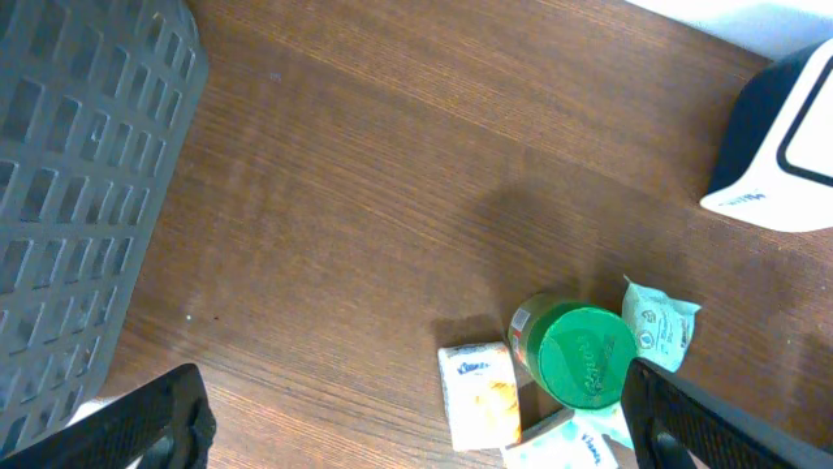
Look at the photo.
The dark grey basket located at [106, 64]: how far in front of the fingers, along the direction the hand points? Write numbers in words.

one hundred seventy-three millimetres

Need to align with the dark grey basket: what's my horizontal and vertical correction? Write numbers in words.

left by one hundred sixty-nine millimetres, up by fifty-six millimetres

